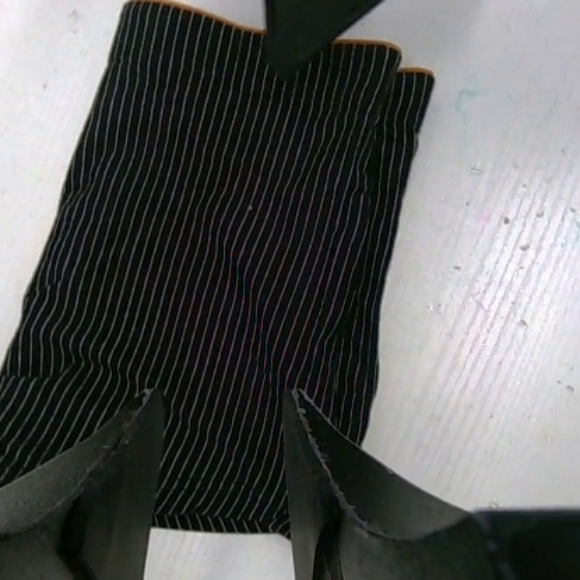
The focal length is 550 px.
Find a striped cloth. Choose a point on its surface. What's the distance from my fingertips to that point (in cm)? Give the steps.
Where the fingertips would meet: at (224, 399), depth ≈ 14.8 cm
Striped cloth: at (213, 263), depth ≈ 26.7 cm
Ahead = object depth - fingertip depth = 26.7 - 14.8 = 11.9 cm
Right of the fingertips ≈ -1.2 cm
Down from the fingertips ≈ -4.7 cm
Distance = √(ahead² + right² + down²) = √(11.9² + (-1.2)² + (-4.7)²) = 12.9 cm
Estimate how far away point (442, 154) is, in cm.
27.0
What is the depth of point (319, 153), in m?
0.263
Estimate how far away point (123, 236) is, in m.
0.269
